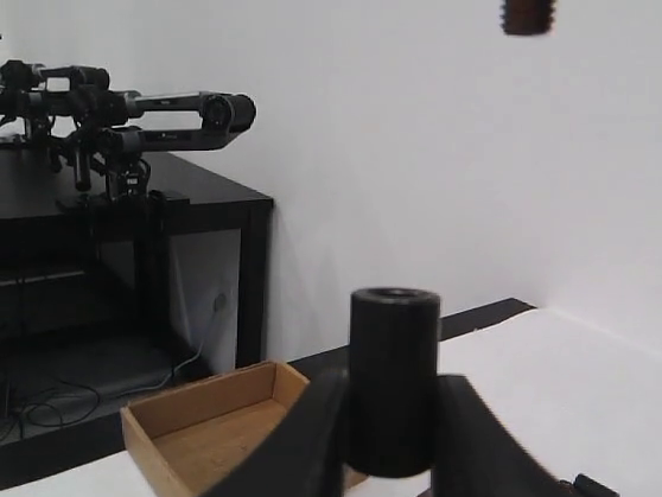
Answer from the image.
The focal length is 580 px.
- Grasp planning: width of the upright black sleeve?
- 17 millimetres
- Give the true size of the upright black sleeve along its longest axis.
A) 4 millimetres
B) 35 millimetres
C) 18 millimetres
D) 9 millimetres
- B
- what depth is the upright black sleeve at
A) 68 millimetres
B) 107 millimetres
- B
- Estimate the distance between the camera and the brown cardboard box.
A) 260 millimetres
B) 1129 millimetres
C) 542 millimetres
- C
